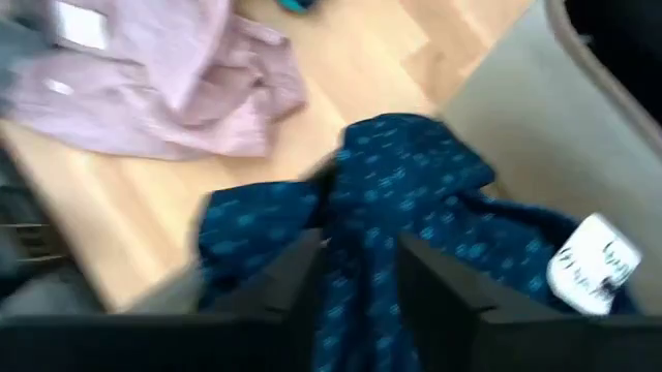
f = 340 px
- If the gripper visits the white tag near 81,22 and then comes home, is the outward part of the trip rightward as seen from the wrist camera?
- No.
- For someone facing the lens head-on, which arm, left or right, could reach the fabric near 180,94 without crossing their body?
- Right.
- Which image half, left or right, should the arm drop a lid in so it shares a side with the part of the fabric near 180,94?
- Left.
